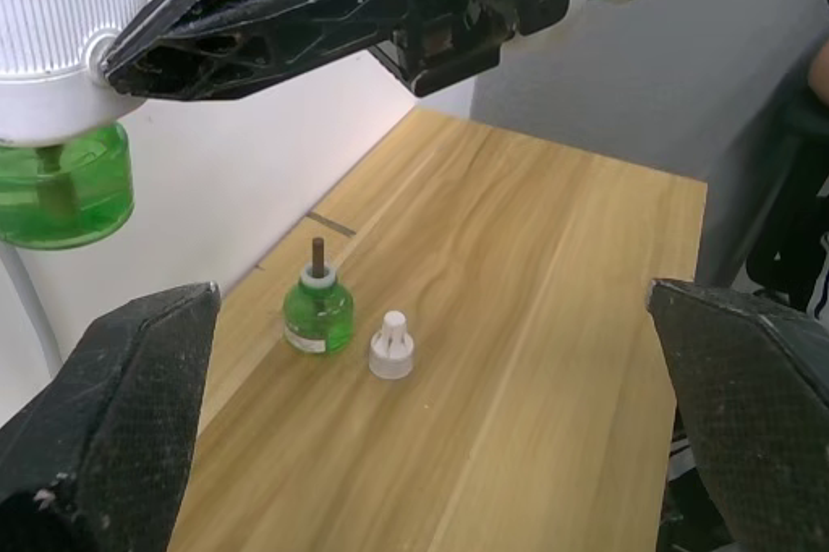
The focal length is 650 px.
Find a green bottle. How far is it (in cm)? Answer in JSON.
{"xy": [319, 303], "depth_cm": 39.2}
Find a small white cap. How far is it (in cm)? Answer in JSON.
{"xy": [391, 358], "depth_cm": 39.0}
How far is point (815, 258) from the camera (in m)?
0.93
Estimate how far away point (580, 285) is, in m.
0.48
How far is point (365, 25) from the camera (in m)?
0.15
